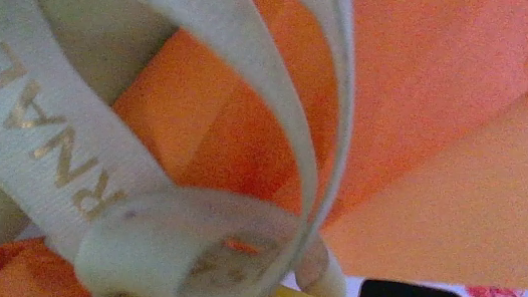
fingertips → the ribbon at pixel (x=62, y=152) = 46mm
